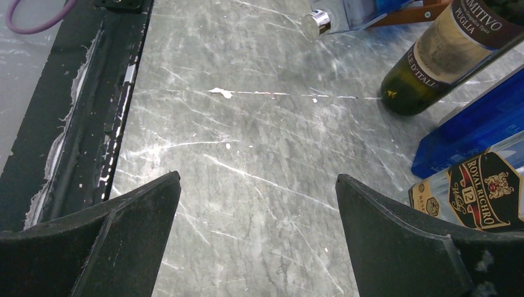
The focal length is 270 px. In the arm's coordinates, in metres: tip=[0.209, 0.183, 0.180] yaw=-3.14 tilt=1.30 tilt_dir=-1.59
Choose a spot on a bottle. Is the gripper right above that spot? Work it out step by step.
Bottle: at (475, 30)
Where the gripper would land: (247, 226)
Offset right in the picture ≈ 0.200 m
Offset up in the picture ≈ 0.155 m
Picture right, in the arm's axes = (cos(yaw), sin(yaw)) = (cos(-3.14), sin(-3.14)) = (-1.000, -0.002)
Picture up, in the arm's axes = (-sin(yaw), cos(yaw)) = (0.002, -1.000)
Move = offset right × picture right + offset up × picture up = 0.200 × (-1.000, -0.002) + 0.155 × (0.002, -1.000) = (-0.200, -0.155) m
New position = tip + move = (0.209, 0.183) + (-0.200, -0.155) = (0.009, 0.028) m
Length of the move = √((-0.200)² + (-0.155)²) = 0.253 m
Lined up (within 0.02 m)? 0.253 ≥ 0.02, so no
